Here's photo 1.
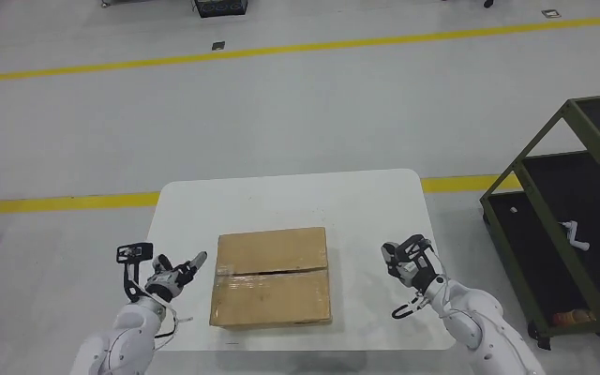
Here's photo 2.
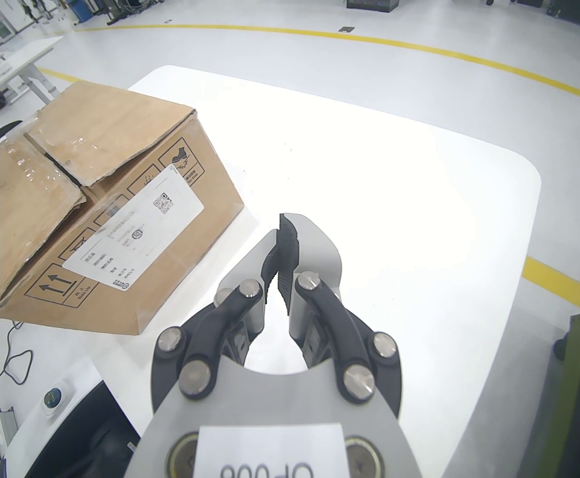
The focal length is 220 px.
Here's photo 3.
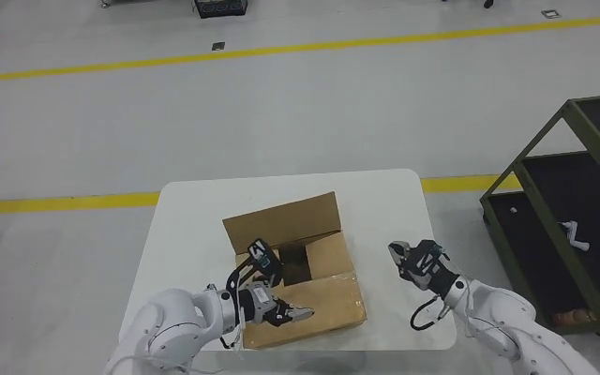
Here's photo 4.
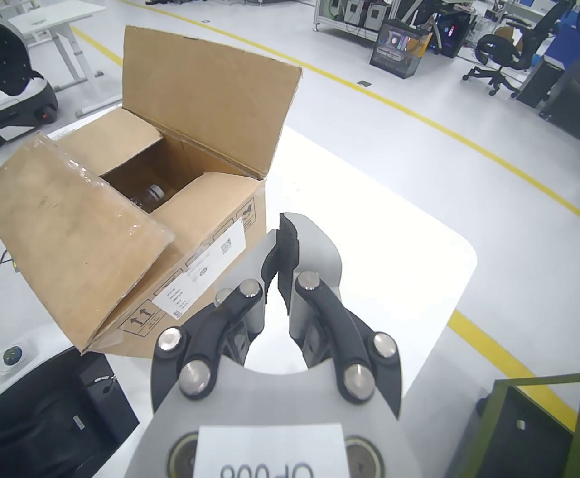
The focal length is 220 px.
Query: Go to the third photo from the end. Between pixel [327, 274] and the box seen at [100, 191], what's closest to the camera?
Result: pixel [327, 274]
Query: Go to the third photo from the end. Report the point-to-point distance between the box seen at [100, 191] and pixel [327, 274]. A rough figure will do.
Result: 8in
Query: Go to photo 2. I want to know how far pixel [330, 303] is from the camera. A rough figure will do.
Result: 3in
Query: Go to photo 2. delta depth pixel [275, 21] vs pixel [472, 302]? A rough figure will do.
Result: 76in
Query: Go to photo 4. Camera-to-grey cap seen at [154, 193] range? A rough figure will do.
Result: 15in
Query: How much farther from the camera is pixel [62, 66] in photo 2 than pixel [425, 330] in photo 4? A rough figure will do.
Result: 102in
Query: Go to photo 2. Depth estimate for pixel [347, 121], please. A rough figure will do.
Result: 16in
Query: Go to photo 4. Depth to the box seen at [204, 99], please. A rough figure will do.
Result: 11in
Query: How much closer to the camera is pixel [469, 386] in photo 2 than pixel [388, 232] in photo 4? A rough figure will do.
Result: 9in
